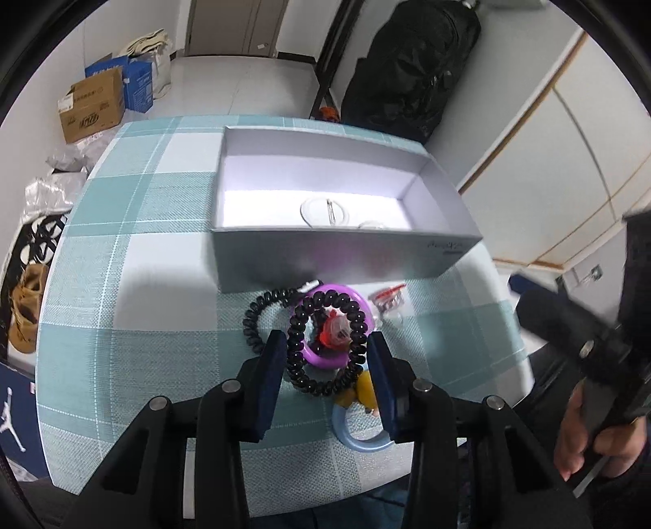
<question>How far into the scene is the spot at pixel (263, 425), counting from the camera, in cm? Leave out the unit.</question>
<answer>7.1</answer>
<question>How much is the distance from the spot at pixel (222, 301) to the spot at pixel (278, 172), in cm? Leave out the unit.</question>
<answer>11.0</answer>
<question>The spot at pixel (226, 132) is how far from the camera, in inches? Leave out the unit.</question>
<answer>5.5</answer>
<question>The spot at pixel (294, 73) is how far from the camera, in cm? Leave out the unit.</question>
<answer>145.7</answer>
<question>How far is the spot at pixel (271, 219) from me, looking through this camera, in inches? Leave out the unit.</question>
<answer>7.4</answer>
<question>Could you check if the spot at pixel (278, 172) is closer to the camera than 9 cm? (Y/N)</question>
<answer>N</answer>
